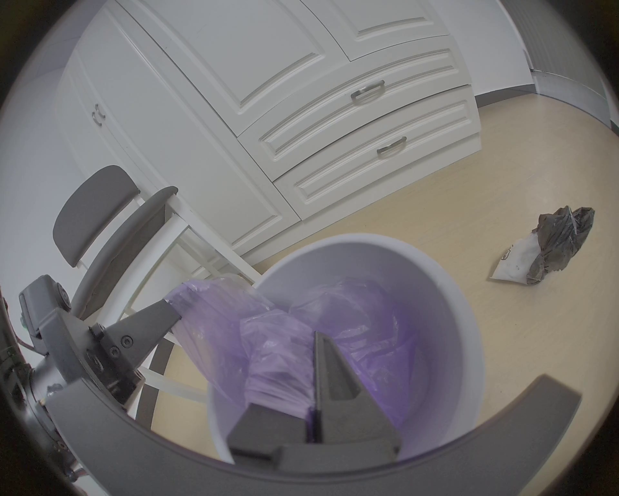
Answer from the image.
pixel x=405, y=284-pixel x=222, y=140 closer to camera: Pixel x=405, y=284
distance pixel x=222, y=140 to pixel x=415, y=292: 23.8 inches
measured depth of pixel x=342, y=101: 14.6 inches
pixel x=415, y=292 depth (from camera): 4.3 inches
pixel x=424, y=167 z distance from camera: 19.4 inches
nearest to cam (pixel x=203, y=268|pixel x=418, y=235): Pixel x=418, y=235
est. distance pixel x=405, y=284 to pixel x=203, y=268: 37.2 inches
